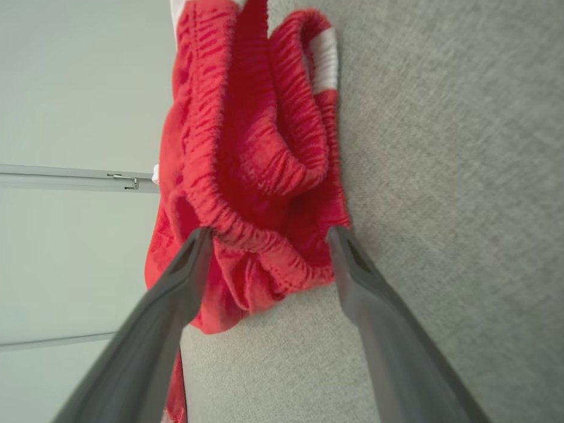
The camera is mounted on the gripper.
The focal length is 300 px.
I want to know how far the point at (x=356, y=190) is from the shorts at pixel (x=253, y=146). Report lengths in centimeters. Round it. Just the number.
4
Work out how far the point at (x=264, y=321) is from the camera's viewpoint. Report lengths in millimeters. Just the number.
168
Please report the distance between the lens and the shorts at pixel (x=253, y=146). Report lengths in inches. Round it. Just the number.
4
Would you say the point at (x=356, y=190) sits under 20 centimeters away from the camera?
Yes.
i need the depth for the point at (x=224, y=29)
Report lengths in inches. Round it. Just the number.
4
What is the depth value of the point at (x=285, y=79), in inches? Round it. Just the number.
4
